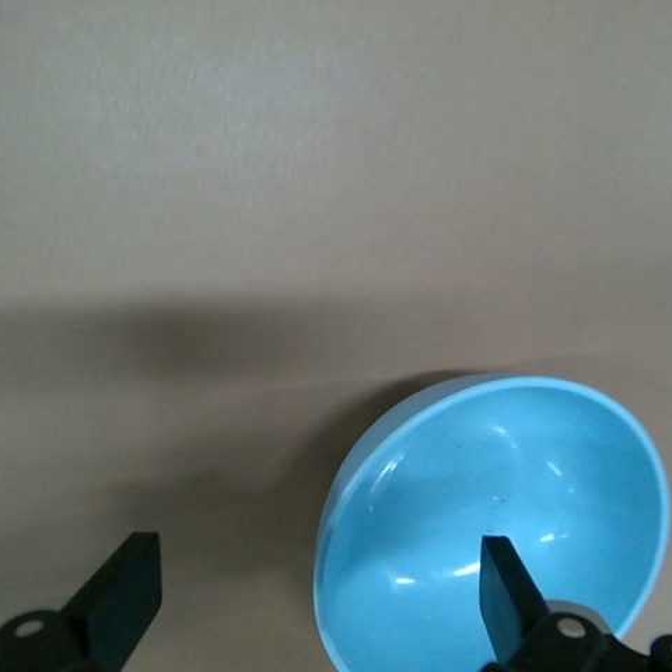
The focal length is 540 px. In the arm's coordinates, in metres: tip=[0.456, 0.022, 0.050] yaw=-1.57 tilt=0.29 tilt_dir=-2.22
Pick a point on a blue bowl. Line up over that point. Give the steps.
Blue bowl: at (541, 462)
Spot straight below the gripper: (322, 544)
Gap right in the picture ≈ 0.100 m
Gap up in the picture ≈ -0.007 m, ignoring height (the point only appears above the landing spot because of the viewpoint)
Picture right, in the arm's axes = (cos(yaw), sin(yaw)) = (cos(-1.57), sin(-1.57)) = (0.001, -1.000)
Picture up, in the arm's axes = (-sin(yaw), cos(yaw)) = (1.000, 0.001)
Move = gap right × picture right + gap up × picture up = 0.100 × (0.001, -1.000) + (-0.007) × (1.000, 0.001) = (-0.007, -0.100) m
Target = tip + move = (0.456, 0.022) + (-0.007, -0.100) = (0.449, -0.078) m
Length of the move = √((-0.007)² + (-0.100)²) = 0.100 m
Lined up already (within 0.02 m)? 0.100 ≥ 0.02, so no
